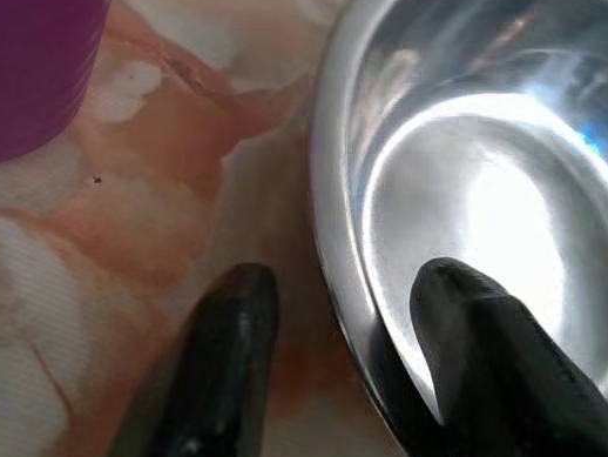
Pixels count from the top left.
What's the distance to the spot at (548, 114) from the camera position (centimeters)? about 17.3 centimeters
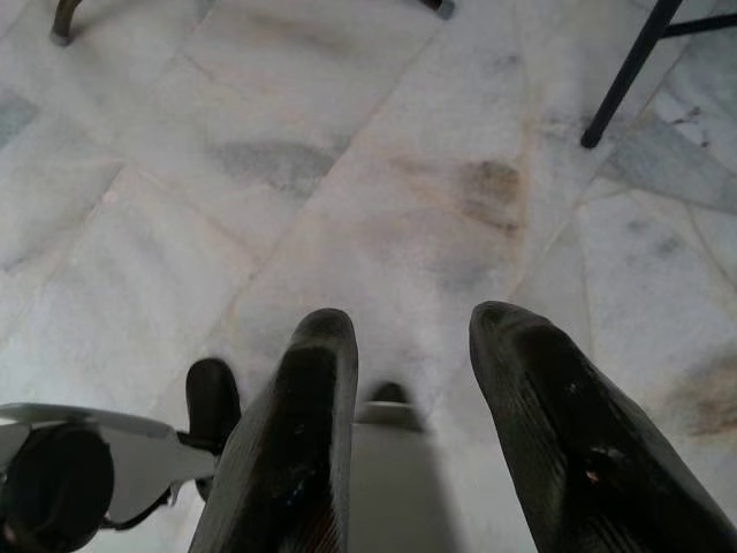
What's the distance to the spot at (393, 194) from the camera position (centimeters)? about 67.8 centimeters
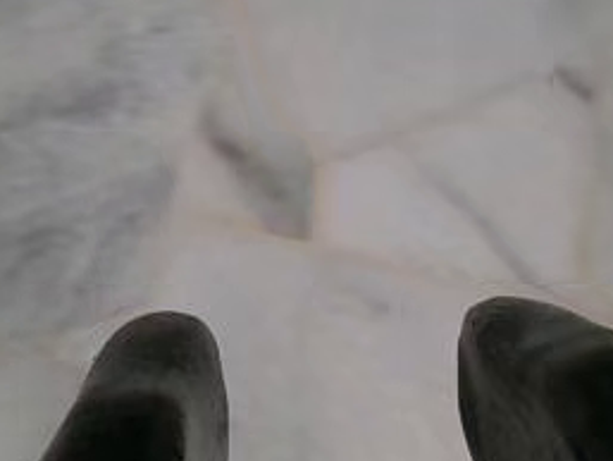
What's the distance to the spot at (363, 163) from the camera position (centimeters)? about 72.0 centimeters
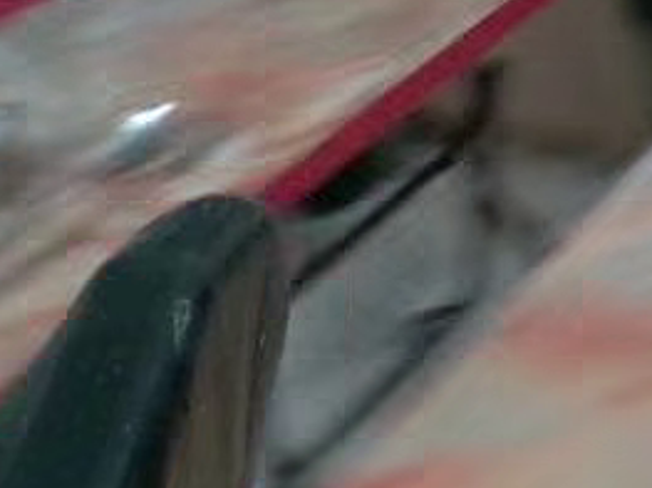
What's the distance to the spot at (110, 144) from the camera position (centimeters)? about 59.3 centimeters
